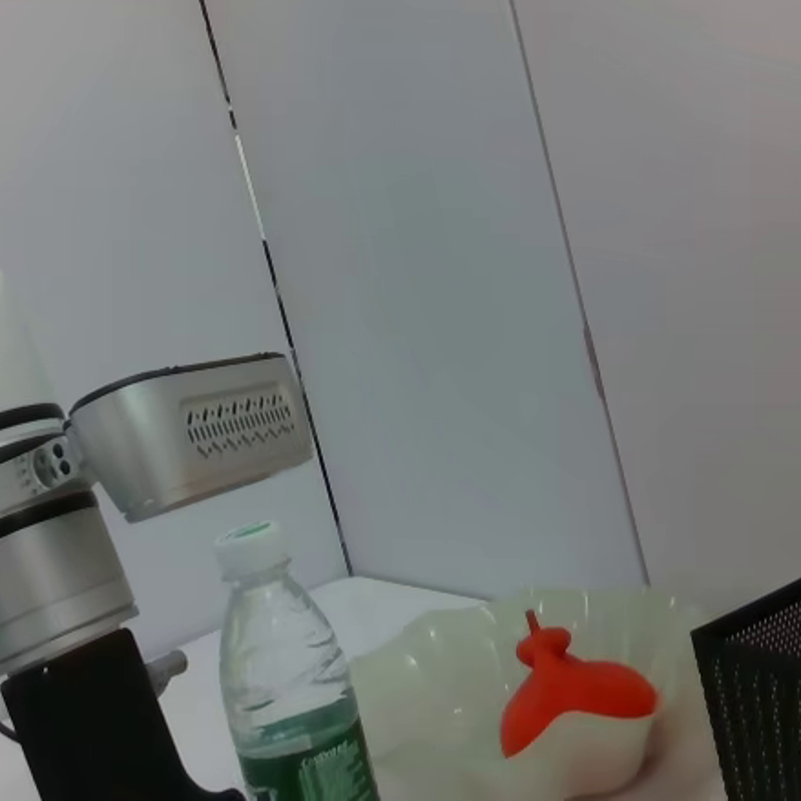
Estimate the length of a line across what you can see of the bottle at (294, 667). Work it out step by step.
Actual size ~ 5.8 cm
Edges: (222, 684), (343, 656)
Size in pixels = sqrt((343 - 222)**2 + (684 - 656)**2) = 124 px
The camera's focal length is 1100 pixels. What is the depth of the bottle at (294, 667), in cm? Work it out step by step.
Distance = focal length * actual size / size in pixels = 1100 * 5.8 / 124 = 51.5 cm
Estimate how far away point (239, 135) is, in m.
1.05
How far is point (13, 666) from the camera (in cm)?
41.1
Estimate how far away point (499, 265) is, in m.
0.78
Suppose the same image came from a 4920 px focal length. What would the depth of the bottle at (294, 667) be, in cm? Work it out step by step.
Distance = focal length * actual size / size in pixels = 4920 * 5.8 / 124 = 230.1 cm
